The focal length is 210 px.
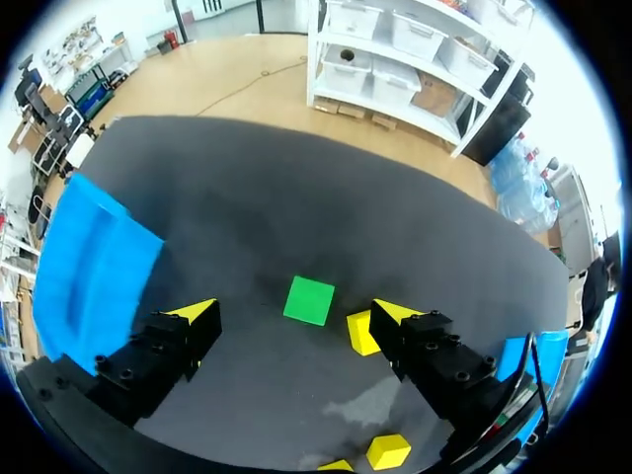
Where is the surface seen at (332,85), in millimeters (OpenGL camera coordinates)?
(180, 906, -1069)

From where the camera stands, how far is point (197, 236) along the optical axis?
7.09 inches

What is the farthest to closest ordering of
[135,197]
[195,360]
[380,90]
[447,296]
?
1. [380,90]
2. [135,197]
3. [447,296]
4. [195,360]

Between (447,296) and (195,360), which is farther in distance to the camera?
(447,296)

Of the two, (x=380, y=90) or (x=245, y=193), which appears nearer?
(x=245, y=193)

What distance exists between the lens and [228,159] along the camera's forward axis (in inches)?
8.27

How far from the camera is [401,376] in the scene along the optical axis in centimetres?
6.6

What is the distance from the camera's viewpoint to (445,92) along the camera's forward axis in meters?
0.868

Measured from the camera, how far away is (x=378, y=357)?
0.478 feet

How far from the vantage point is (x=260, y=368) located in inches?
5.60

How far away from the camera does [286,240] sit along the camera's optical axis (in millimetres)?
181

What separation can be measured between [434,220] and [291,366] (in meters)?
0.197

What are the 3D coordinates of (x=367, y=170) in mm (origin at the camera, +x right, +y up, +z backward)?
(68, 63, -207)

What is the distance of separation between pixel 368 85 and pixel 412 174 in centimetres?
120.1

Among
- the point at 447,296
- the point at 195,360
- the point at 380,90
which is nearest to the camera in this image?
the point at 195,360

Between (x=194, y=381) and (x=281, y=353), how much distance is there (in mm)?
91

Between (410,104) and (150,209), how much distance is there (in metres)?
1.508

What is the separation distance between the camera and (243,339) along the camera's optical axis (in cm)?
15.1

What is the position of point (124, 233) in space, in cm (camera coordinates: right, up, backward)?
(-14.2, -0.3, -12.1)

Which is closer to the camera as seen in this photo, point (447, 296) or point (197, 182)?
point (447, 296)

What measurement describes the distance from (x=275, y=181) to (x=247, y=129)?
0.287 ft

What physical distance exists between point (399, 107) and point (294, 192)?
4.141 ft

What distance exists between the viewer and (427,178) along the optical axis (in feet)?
0.679
